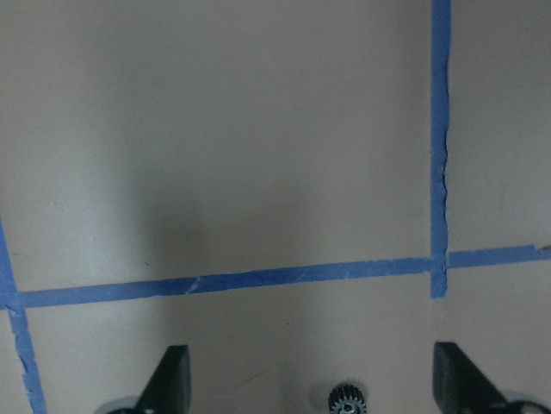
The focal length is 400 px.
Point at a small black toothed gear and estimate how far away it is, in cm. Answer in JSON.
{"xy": [347, 400], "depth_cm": 23.4}
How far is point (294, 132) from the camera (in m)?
0.21
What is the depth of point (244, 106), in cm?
20.8
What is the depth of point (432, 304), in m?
0.23
